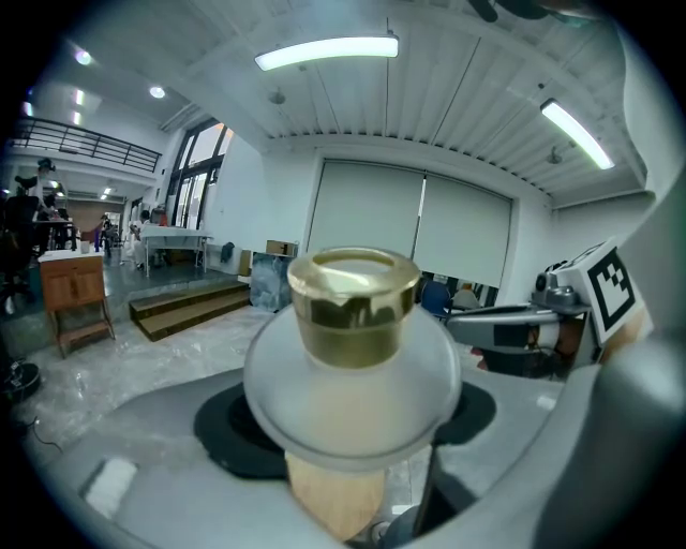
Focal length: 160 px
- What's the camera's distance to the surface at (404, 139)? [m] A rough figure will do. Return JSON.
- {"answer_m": 1.8}
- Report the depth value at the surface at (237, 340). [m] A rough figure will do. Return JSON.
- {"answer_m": 1.3}
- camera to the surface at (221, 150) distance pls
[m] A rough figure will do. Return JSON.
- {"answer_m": 2.7}
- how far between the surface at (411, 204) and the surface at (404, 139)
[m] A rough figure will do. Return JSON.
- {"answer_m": 1.0}
